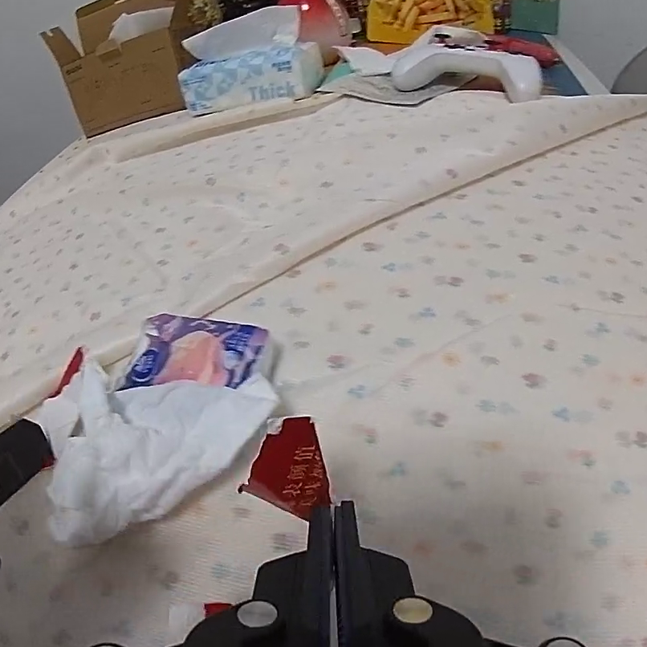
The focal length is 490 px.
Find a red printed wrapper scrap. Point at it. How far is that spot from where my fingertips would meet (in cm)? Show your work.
Where the fingertips would meet: at (328, 525), depth: about 12.9 cm
Red printed wrapper scrap: at (290, 470), depth: about 13.2 cm
Forward = object depth - fingertip depth = 13.2 - 12.9 = 0.3 cm
Right of the fingertips: about -1.0 cm
Down from the fingertips: about -1.5 cm
Straight-line distance = sqrt(forward^2 + right^2 + down^2) = sqrt(0.3^2 + (-1.0)^2 + (-1.5)^2) = 1.8 cm
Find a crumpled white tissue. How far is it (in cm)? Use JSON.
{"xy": [156, 453], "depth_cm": 18.6}
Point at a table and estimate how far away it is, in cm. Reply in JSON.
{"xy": [565, 337], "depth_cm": 21.6}
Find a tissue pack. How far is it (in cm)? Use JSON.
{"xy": [196, 352], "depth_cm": 21.8}
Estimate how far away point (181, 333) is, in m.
0.226
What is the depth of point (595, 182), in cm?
29.7
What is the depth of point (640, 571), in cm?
14.5
